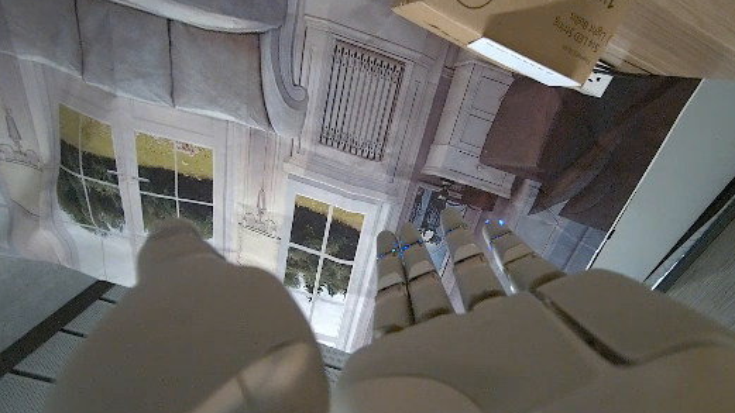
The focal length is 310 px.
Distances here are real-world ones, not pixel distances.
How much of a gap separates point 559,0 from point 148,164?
0.799 m

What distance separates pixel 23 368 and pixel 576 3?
6.318 ft

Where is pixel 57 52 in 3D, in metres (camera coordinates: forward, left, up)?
(0.706, 0.619, 0.279)

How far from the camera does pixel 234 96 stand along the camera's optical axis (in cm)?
69.2

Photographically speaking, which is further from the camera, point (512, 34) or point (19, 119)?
point (19, 119)

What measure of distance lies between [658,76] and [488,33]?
0.596 meters

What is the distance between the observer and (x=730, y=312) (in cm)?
110.6

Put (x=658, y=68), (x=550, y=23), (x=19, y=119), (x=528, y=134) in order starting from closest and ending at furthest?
(x=550, y=23)
(x=658, y=68)
(x=528, y=134)
(x=19, y=119)

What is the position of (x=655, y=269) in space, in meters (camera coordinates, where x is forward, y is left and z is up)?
(1.473, -1.470, -0.296)

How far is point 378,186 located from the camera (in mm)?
718

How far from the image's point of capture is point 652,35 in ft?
1.133

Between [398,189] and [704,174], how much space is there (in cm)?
151.3

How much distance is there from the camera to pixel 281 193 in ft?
2.474

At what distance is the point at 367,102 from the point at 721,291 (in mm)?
1620

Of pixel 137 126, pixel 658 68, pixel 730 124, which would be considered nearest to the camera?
pixel 658 68

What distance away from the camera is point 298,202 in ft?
2.467

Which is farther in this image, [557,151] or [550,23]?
[557,151]

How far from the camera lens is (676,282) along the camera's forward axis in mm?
1352

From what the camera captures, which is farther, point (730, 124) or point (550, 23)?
point (730, 124)

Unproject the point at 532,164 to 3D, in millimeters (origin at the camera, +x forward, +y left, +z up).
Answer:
(666, -361, 84)

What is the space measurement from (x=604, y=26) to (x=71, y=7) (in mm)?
883

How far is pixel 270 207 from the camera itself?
0.771 meters

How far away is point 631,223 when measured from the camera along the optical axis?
4.609 feet
